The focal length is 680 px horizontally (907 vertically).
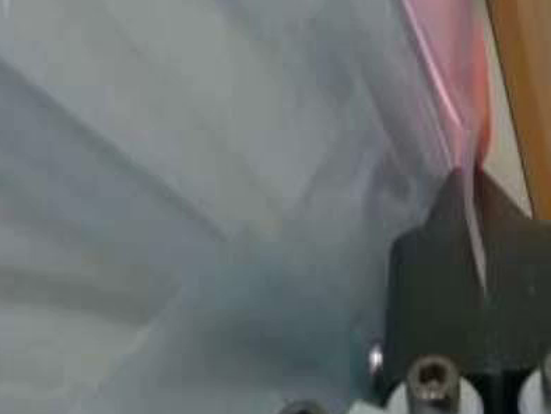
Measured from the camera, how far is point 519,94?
294mm

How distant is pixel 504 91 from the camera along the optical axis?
29.7 centimetres

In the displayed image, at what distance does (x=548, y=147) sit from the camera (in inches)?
11.86

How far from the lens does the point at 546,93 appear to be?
0.301 m
